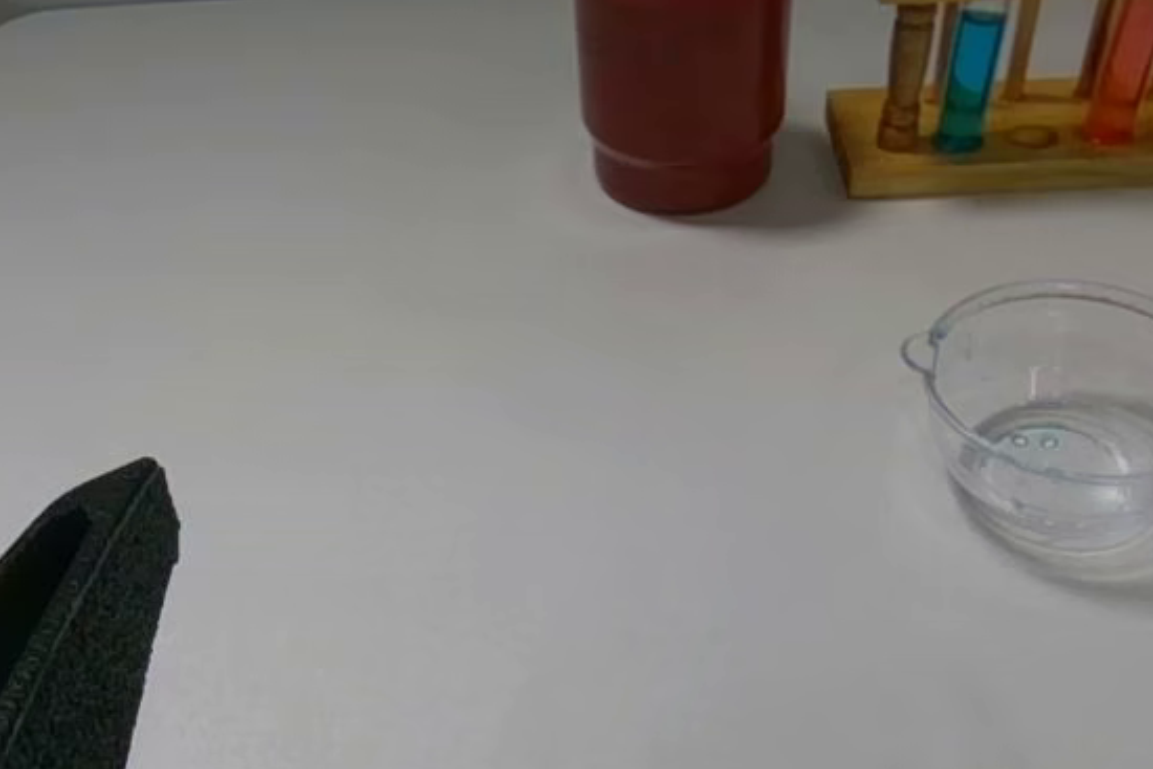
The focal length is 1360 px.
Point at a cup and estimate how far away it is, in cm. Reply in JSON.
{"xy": [682, 51], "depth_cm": 46.4}
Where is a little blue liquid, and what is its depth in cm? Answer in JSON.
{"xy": [980, 24], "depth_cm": 47.2}
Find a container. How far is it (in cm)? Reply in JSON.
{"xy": [1082, 380], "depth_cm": 42.4}
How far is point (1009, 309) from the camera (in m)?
0.420
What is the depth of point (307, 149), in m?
0.551
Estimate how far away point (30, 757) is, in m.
0.090
